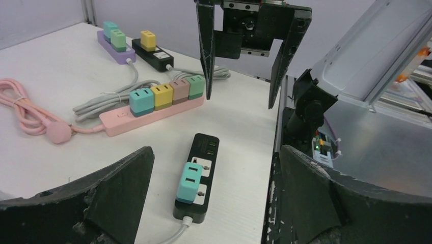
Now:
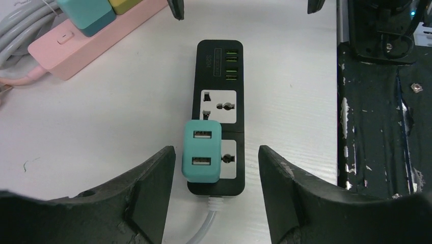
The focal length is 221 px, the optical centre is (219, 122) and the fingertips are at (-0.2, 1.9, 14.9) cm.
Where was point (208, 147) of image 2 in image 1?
[195, 175]
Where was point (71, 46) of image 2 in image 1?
[124, 119]
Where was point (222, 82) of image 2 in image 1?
[204, 155]
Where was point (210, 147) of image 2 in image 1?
[196, 175]
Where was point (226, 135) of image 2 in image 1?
[202, 182]
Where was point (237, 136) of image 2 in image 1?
[208, 183]
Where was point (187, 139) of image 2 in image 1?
[185, 169]
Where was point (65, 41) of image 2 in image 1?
[122, 116]
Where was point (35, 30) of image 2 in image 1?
[107, 107]
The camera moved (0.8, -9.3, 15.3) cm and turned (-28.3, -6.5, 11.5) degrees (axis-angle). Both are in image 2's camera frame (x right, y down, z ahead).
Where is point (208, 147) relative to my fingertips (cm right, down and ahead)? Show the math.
In image 1: (195, 175)
Lens distortion: small
With the camera's turn undone = (195, 175) rotated by (28.3, 6.5, -11.5) degrees = (220, 65)
Shift in y = 65 - 147 = -82 px
Pixels from centre = 65 - 122 = -57 px
Depth = (focal length * move down - pixels from centre * move ahead) / shift = (221 * (-9.3) - (-57) * 15.3) / (-82) = (-2055.3 - (-872.1)) / (-82) = -1183.2 / (-82) = 14.4 cm
Right of the camera = (x - centre x) * depth / focal length = (208 - 219) * 14.4 / 221 = -0.7 cm
Down from the camera = (y - centre y) * depth / focal length = (147 - 122) * 14.4 / 221 = 1.6 cm
Offset = (right, down, depth) - fingertips = (-0.7, 1.6, 14.4) - (-0.2, 1.9, 14.9) = (-0.5, -0.3, -0.5) cm
Would the fingertips close on that exact spot? yes
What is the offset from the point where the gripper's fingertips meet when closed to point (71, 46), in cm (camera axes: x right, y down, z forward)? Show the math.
In image 1: (124, 119)
Lens distortion: small
With the camera's turn undone = (124, 119) rotated by (28.3, 6.5, -11.5) degrees = (133, 22)
Shift in x = 133 - 71 = 62 px
Pixels from centre = 133 - 219 = -86 px
Depth = (focal length * move right - pixels from centre * move ahead) / shift = (221 * 0.8 - (-86) * 15.3) / 62 = (176.8 - (-1315.8)) / 62 = 1492.6 / 62 = 24.1 cm
Right of the camera ≈ -16.3 cm
Down from the camera ≈ -8.5 cm
Offset = (right, down, depth) - fingertips = (-16.3, -8.5, 24.1) - (-0.2, 1.9, 14.9) = (-16.1, -10.4, 9.2) cm
Would the fingertips close on that exact spot? no
